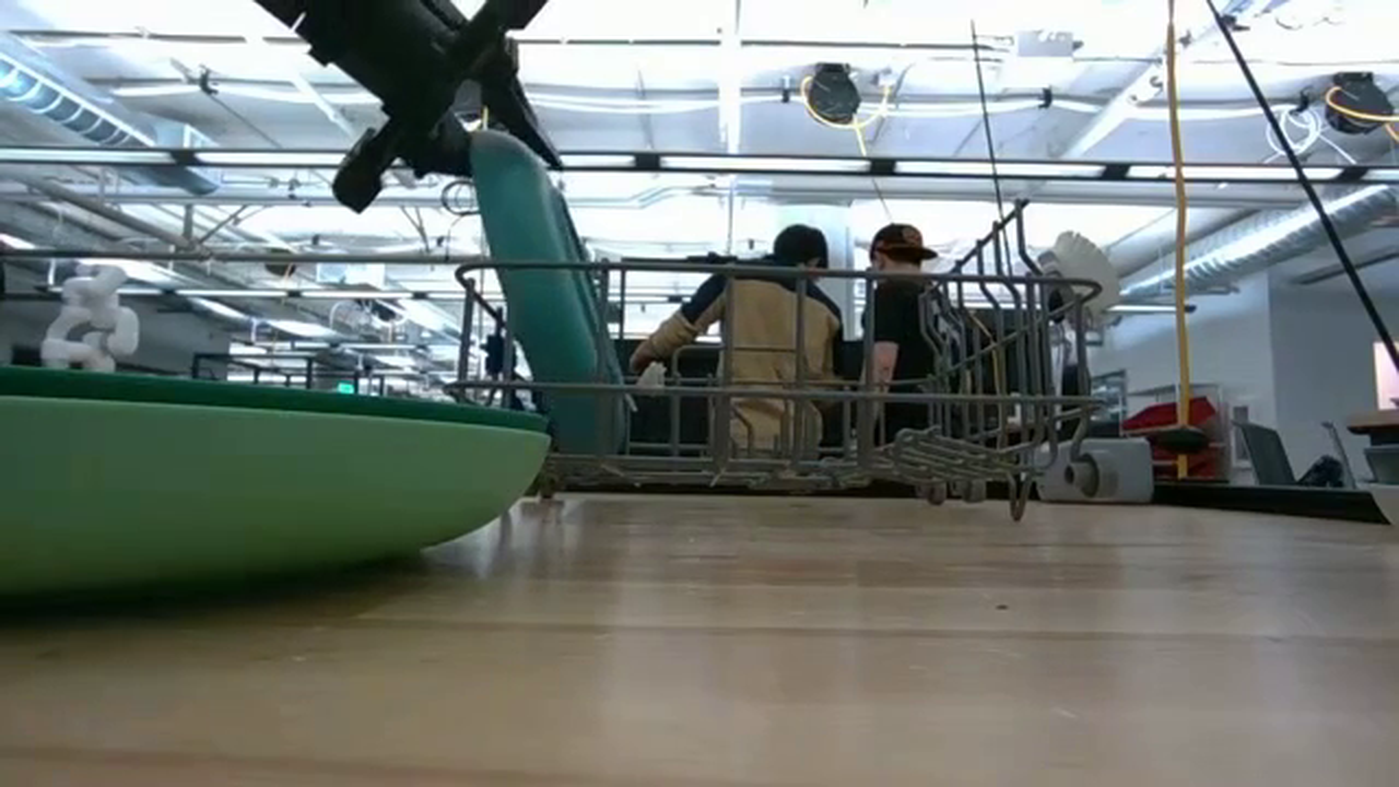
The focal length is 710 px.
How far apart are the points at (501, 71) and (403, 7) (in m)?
0.056
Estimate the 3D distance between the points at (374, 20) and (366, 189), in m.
0.094
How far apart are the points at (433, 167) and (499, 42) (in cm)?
8.0
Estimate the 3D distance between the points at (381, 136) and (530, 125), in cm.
9.0
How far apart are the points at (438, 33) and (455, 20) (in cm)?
3.4
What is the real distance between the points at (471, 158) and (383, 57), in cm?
7.1
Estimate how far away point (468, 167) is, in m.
0.431
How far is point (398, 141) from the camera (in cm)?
41.2
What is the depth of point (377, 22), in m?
0.369
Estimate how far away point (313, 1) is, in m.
0.365
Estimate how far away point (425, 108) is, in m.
0.409
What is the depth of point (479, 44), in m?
0.391
